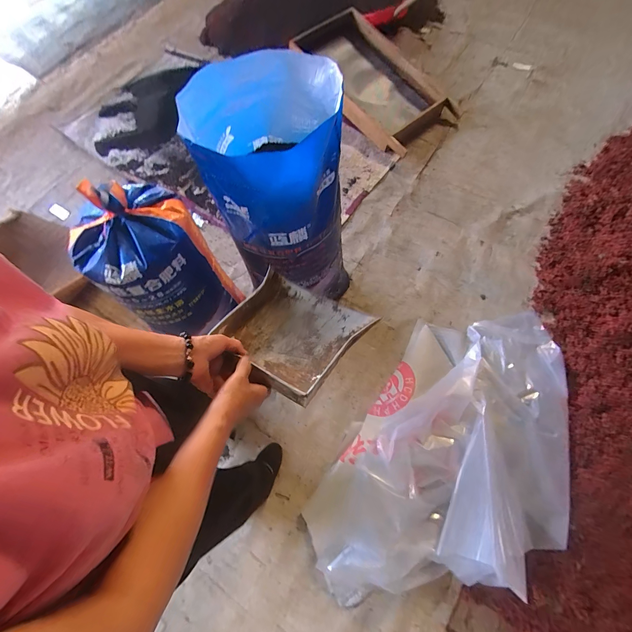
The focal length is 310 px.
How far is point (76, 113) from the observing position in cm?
177.7

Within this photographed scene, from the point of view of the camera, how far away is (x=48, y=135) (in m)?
1.691

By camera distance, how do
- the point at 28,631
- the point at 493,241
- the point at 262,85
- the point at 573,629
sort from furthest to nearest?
the point at 493,241 > the point at 573,629 > the point at 262,85 > the point at 28,631

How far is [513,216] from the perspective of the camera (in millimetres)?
1454

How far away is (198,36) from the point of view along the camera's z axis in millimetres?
2015

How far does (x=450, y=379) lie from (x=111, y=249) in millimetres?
1122

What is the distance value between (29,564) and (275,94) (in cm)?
94.2

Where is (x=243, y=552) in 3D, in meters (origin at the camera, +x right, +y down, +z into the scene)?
(-0.240, 0.777, 1.034)

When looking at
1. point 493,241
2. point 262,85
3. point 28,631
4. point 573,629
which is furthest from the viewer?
point 493,241

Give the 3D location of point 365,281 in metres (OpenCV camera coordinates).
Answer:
(0.220, -0.153, 1.400)

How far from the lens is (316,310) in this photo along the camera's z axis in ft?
2.155

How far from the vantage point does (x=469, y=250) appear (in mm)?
1447

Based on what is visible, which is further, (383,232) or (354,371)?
(383,232)

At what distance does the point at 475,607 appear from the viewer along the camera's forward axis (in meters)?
0.942

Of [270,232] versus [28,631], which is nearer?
[28,631]

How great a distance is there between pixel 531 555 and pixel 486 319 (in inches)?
31.27

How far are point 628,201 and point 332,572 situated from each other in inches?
74.73

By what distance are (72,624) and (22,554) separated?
7.4 cm

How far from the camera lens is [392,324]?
1338 millimetres

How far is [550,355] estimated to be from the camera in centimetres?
122.2

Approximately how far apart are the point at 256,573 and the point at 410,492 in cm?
56.0

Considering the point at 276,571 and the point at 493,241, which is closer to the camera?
the point at 276,571

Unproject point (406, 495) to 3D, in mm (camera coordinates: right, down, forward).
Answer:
(279, 553, 969)
